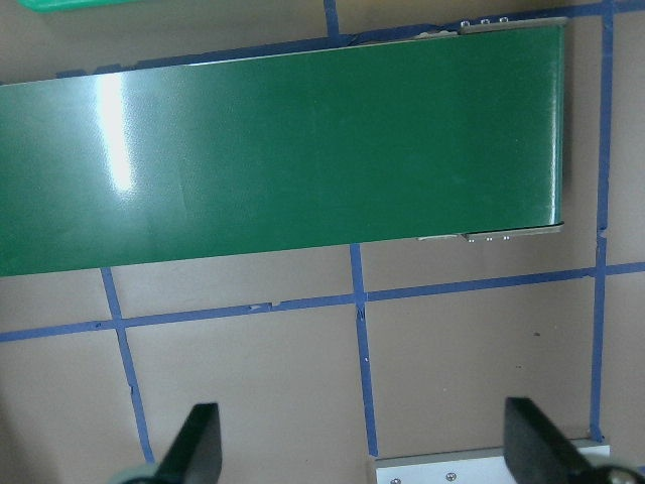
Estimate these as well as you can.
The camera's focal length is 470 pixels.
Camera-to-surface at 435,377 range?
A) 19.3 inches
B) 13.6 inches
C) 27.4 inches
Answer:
A) 19.3 inches
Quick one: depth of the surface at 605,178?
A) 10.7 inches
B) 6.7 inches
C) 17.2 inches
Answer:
C) 17.2 inches
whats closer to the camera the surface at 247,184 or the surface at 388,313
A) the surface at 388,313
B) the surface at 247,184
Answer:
B) the surface at 247,184
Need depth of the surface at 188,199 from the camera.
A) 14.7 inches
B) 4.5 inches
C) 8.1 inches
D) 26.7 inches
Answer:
A) 14.7 inches
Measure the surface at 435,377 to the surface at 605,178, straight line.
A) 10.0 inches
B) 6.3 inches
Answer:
A) 10.0 inches
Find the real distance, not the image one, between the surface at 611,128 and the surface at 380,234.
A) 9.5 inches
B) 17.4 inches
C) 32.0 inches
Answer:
A) 9.5 inches
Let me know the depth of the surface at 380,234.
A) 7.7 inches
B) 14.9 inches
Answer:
B) 14.9 inches
